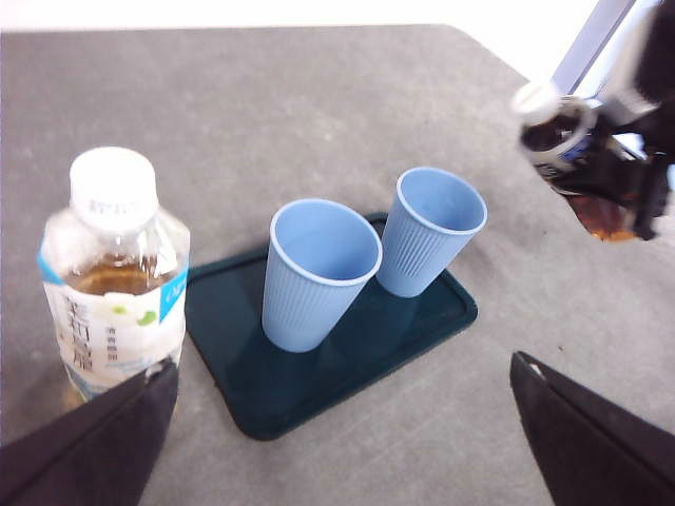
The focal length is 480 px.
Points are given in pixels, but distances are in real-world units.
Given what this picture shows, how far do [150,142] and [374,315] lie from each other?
31.0 centimetres

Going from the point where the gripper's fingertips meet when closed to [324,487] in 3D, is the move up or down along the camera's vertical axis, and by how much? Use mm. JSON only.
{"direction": "down", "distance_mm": 135}

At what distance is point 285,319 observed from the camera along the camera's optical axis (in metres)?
0.36

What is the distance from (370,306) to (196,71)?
41.6cm

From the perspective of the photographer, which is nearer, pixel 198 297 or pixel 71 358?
pixel 71 358

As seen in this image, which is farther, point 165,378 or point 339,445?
point 339,445

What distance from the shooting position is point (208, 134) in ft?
1.85

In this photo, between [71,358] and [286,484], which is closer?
[71,358]

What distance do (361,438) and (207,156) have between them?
345 millimetres

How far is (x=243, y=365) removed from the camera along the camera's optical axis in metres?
0.38

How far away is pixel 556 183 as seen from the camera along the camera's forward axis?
17.85 inches

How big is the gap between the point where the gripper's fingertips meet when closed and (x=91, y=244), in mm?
132

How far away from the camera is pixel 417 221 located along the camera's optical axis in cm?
39.4

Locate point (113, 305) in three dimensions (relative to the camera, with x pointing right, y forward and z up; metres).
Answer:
(-0.098, 0.203, -0.022)

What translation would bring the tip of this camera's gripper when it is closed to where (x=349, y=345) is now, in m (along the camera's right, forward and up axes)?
(0.003, 0.295, -0.051)

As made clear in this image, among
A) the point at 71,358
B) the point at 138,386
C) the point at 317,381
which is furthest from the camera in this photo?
the point at 317,381

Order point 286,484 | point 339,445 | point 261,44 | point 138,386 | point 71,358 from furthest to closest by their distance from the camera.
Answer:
point 261,44 > point 339,445 > point 286,484 > point 71,358 > point 138,386

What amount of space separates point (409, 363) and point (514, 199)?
1.116ft

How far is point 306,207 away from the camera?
0.37 m

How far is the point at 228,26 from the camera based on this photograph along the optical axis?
75.5 cm

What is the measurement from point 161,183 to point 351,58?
45.7 cm

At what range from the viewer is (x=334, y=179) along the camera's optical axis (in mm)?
578

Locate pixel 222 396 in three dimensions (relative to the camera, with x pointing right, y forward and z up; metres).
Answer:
(-0.092, 0.358, -0.107)

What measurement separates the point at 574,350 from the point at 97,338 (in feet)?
1.49

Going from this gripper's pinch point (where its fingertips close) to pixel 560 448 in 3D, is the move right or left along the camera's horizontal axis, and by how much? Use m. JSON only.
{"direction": "right", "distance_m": 0.043}

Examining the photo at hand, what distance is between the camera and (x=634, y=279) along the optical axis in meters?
0.62

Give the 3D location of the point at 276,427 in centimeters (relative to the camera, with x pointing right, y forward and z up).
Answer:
(-5.0, 35.0, -12.7)
